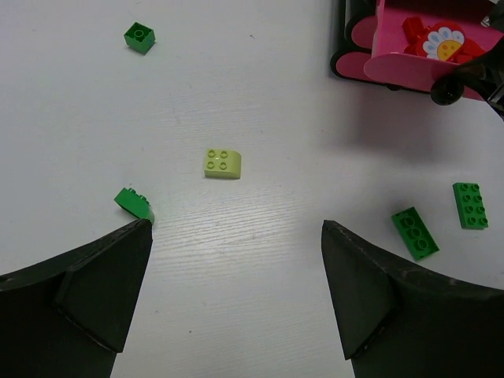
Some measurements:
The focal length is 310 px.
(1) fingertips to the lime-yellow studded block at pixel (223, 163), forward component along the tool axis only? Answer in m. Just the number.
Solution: 0.200
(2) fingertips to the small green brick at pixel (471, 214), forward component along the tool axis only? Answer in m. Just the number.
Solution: 0.160
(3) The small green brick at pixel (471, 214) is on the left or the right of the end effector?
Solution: right
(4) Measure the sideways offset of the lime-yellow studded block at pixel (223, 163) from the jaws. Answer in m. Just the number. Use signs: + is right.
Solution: -0.026
